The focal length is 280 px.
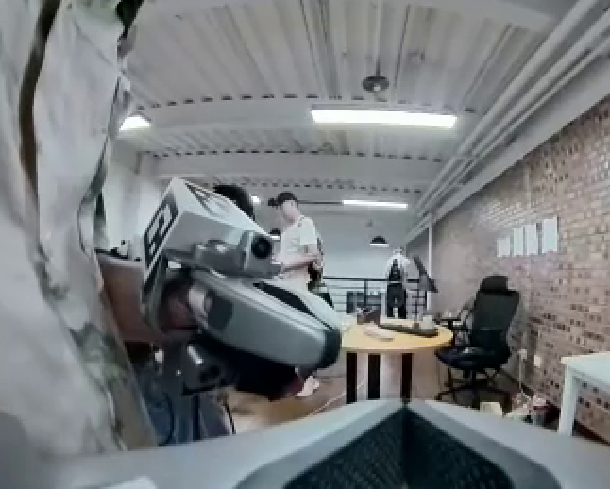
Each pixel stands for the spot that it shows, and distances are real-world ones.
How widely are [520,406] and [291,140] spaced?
4368 mm

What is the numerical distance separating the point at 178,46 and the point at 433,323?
10.671 feet

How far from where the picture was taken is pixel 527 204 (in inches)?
84.21

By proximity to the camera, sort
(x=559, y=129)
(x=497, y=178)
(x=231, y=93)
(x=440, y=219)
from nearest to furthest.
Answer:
(x=559, y=129) < (x=497, y=178) < (x=231, y=93) < (x=440, y=219)

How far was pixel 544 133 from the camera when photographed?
183.4cm

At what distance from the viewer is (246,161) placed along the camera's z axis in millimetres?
5089

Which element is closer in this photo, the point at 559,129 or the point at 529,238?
the point at 559,129

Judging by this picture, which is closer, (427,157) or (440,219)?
(427,157)

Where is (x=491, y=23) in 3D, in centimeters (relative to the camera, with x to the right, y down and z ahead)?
(120.9, -168.6, 150.2)

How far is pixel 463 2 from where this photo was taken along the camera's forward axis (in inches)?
46.67

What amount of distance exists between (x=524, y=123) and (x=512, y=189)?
72.0 cm

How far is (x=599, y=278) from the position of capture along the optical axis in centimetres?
114.9

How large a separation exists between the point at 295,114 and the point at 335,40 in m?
1.091

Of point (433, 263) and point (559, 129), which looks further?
point (433, 263)

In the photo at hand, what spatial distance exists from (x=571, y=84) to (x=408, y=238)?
3694 mm

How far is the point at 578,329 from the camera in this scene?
4.257 feet

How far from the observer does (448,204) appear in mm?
4643

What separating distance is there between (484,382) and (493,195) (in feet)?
7.420

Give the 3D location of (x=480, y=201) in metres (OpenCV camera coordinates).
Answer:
(2.369, -0.651, 3.404)

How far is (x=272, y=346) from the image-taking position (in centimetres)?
15.3

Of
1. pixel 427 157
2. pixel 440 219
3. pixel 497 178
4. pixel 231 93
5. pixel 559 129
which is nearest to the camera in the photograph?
pixel 559 129

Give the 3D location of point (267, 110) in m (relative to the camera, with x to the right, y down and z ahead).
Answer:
(-0.486, -1.518, 3.264)

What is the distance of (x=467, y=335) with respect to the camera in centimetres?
238.5
